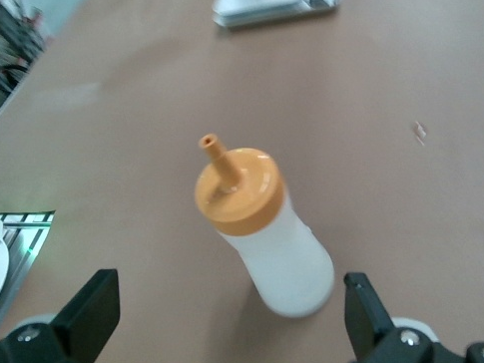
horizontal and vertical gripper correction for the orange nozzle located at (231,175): Left by 1 centimeter, up by 3 centimeters
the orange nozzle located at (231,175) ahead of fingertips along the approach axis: 6 centimeters
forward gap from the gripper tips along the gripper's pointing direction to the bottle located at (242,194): 6 centimeters
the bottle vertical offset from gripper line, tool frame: Up by 2 centimeters
